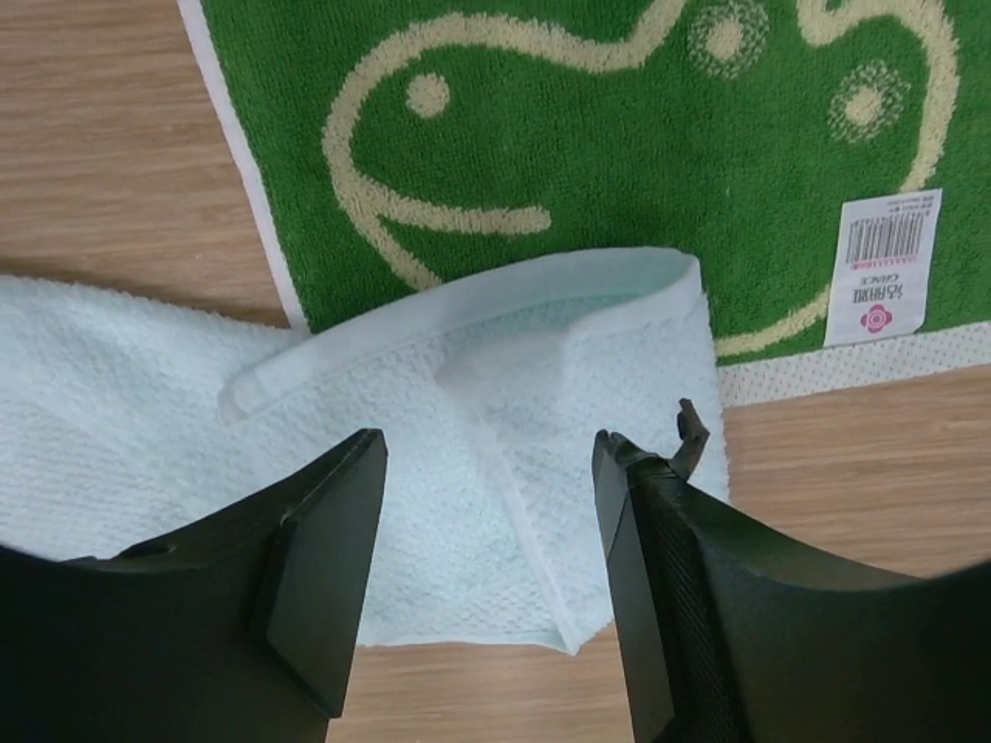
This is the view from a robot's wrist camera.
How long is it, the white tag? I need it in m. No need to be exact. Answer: 0.05 meters
